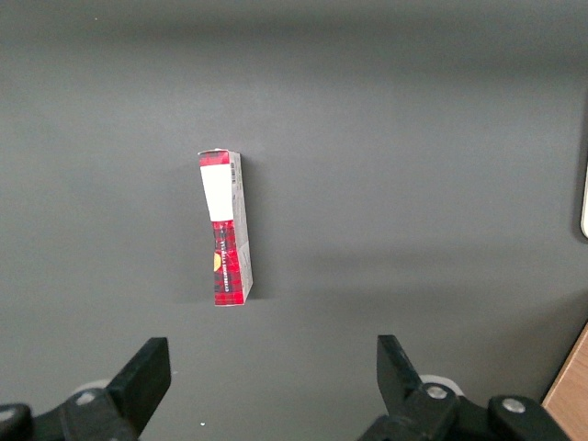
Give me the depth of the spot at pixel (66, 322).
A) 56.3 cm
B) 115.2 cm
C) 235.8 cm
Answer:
A)
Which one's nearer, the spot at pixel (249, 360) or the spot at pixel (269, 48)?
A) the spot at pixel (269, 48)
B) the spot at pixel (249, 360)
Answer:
A)
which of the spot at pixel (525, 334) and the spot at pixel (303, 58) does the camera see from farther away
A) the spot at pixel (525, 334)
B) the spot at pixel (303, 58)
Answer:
A)
